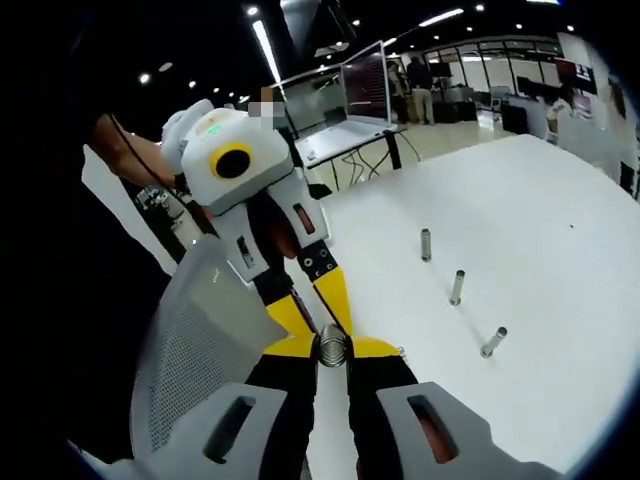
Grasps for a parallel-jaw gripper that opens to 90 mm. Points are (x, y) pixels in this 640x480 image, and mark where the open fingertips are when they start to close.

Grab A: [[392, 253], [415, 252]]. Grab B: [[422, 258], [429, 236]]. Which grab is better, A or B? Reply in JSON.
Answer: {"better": "B", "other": "misses"}

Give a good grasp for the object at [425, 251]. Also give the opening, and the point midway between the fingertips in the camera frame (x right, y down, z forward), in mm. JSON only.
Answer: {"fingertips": [[408, 243], [445, 249]], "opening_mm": 60, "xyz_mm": [150, 2, 298]}

